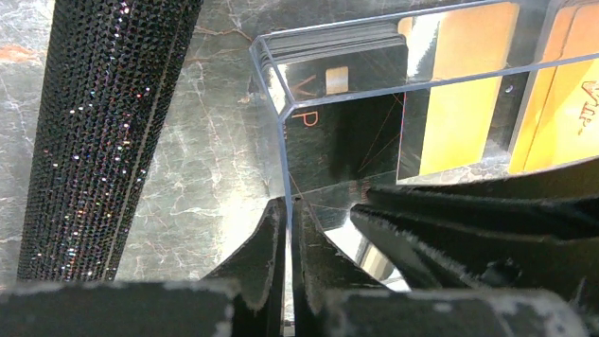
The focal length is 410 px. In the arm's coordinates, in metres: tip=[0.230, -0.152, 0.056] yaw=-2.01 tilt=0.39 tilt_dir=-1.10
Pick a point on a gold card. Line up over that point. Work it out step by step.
Gold card: at (583, 91)
Going straight down, the gripper lands at: (264, 139)
Gap right in the image ~ 0.152 m
Gap up in the image ~ 0.018 m
Image right, in the arm's axes = (cos(yaw), sin(yaw)) = (cos(-2.01), sin(-2.01)) = (-0.425, -0.905)
Image up, in the arm's axes = (-sin(yaw), cos(yaw)) = (0.905, -0.425)
Move = gap right * image right + gap up * image up = 0.152 * (-0.425, -0.905) + 0.018 * (0.905, -0.425) = (-0.048, -0.145) m
Goal = tip + move = (0.230, -0.152) + (-0.048, -0.145) = (0.182, -0.297) m
Distance to move = sqrt((-0.048)**2 + (-0.145)**2) = 0.153 m
Lined up already (within 0.02 m)? 0.153 >= 0.02, so no
